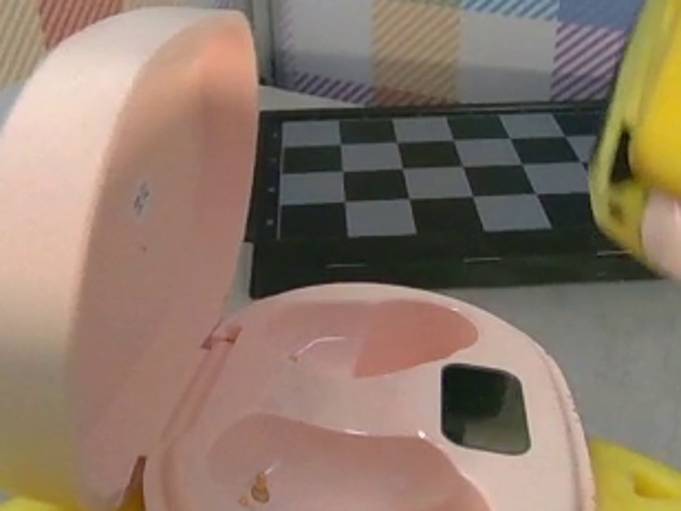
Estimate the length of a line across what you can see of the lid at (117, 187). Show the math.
Real size: about 3.8 cm
Endpoints: (44, 499), (159, 10)
Apparent size = sqrt((159 - 44)^2 + (499 - 10)^2) = 502 px
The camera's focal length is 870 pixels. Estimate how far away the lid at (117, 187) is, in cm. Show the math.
Distance = focal length * real size / apparent size = 870 * 3.8 / 502 = 6.6 cm
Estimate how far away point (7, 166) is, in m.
0.055
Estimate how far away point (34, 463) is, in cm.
5.9
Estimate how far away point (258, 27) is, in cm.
84.5
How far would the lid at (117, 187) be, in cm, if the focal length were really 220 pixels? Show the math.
Distance = focal length * real size / apparent size = 220 * 3.8 / 502 = 1.7 cm
